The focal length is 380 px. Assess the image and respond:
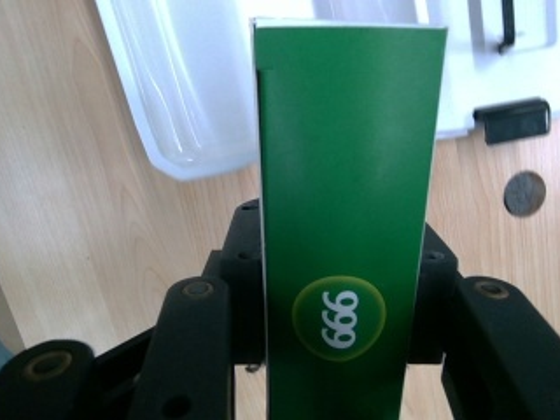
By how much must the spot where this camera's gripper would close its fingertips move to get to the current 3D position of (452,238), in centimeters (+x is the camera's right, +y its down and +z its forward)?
(16.5, 2.3, 27.2)

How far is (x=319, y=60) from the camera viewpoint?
0.058 meters

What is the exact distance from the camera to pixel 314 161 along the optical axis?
6.4 cm

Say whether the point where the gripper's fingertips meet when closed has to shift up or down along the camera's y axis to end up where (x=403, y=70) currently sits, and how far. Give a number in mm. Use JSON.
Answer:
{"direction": "up", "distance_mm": 28}

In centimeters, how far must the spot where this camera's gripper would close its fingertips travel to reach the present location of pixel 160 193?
26.1

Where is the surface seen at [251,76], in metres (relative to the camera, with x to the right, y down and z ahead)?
(-0.025, -0.117, 0.334)

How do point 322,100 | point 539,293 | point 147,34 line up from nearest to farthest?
point 322,100 < point 147,34 < point 539,293

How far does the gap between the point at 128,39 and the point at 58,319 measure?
25.6 cm

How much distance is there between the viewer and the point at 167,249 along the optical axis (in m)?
0.353

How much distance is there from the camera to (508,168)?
0.378m

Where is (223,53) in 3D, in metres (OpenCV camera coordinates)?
(-0.049, -0.135, 0.328)

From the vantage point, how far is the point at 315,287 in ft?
0.237

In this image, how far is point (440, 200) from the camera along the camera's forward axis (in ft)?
1.231

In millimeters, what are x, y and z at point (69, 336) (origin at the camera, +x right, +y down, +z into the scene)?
(-195, 118, 356)

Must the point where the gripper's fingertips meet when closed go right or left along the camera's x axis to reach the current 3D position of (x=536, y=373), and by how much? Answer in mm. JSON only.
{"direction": "right", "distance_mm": 24}

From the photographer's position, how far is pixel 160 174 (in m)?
0.340

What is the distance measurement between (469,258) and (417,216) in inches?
14.57

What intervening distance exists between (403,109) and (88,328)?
1.239ft

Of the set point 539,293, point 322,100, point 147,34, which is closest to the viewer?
point 322,100

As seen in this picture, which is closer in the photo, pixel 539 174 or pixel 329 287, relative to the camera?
pixel 329 287

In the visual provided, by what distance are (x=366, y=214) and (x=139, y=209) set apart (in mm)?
310

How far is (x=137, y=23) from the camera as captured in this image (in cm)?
31.5

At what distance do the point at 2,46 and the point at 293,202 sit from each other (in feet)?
1.165

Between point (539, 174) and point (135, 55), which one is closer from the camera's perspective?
point (135, 55)

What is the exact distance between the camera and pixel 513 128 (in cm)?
33.0

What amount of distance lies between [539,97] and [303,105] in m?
0.374

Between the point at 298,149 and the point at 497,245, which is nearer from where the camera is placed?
the point at 298,149
